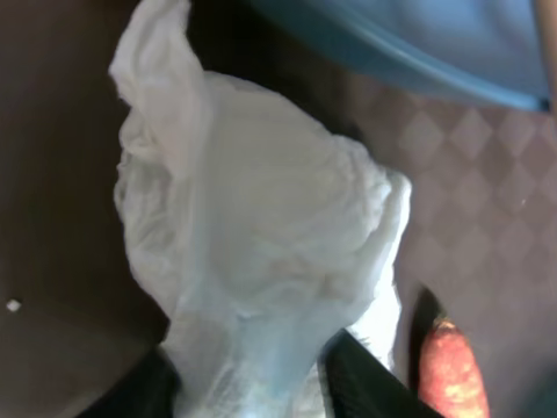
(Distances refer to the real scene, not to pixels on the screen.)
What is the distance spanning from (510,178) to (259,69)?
88 mm

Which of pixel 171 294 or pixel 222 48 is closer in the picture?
pixel 171 294

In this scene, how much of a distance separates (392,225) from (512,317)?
79mm

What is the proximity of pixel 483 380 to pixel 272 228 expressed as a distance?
10.4cm

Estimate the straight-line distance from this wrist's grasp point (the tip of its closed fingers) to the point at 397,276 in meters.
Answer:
0.049

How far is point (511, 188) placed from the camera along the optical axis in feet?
0.410

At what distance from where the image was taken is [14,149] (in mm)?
80

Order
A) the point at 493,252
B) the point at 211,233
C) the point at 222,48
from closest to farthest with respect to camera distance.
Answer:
1. the point at 211,233
2. the point at 222,48
3. the point at 493,252

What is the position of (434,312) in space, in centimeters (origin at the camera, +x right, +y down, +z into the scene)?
(4.8, 3.2, 12.0)

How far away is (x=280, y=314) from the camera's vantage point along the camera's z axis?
7.4cm

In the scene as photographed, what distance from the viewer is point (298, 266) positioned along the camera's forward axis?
2.95 inches

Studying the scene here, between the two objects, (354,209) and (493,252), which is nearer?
(354,209)

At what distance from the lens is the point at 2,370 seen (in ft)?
0.272

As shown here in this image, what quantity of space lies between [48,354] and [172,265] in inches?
1.77

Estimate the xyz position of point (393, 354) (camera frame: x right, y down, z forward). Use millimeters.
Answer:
(35, 44, 117)

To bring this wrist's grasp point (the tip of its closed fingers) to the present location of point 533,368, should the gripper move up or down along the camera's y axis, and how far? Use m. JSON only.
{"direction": "down", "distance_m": 0.021}

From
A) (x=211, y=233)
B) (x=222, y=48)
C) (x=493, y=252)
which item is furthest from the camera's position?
(x=493, y=252)

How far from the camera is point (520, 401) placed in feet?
0.443

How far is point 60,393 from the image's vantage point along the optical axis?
0.287 feet

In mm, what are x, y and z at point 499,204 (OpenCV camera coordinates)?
(70, -1, 124)

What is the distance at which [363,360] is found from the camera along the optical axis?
7.2 cm

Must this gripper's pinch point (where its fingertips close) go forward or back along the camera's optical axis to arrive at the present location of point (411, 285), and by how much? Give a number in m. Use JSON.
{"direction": "forward", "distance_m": 0.021}

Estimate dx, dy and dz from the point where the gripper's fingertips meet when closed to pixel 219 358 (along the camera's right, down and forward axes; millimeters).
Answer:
(-4, -6, -25)

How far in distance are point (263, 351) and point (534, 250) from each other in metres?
0.106

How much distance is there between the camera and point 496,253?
125 mm

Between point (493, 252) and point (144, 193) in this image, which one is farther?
point (493, 252)
